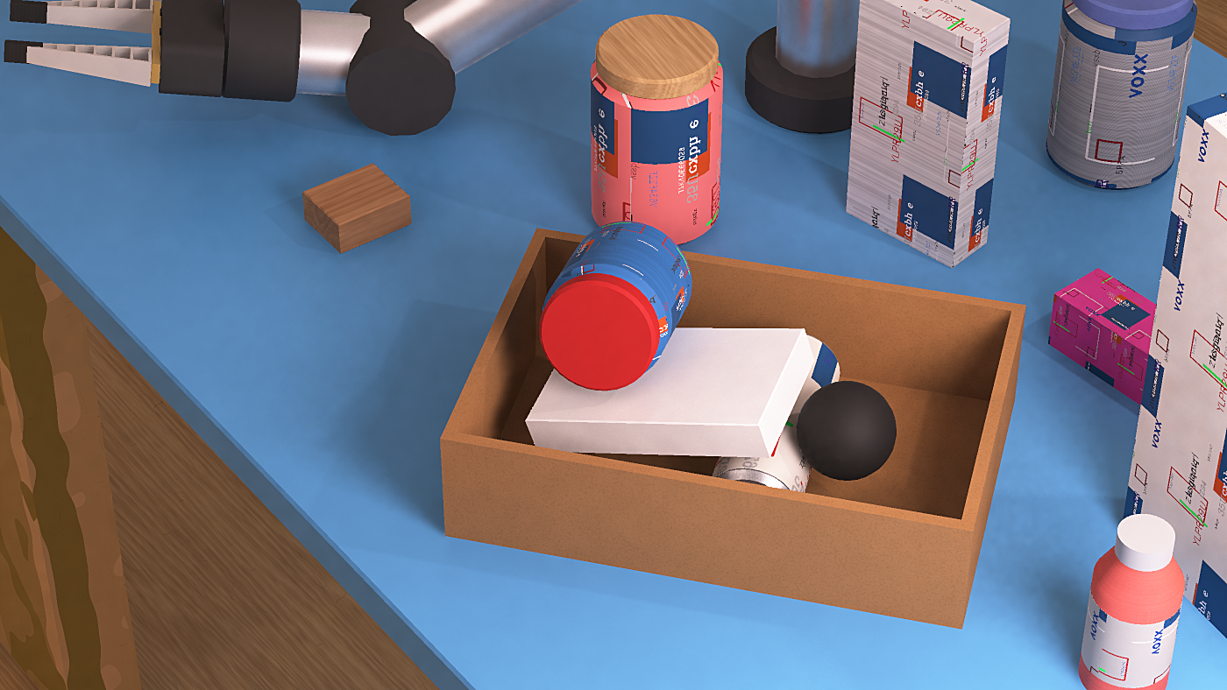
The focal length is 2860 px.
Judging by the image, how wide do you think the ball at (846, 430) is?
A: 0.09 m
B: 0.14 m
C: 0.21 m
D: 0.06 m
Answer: D
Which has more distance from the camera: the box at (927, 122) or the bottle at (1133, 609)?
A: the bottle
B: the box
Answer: B
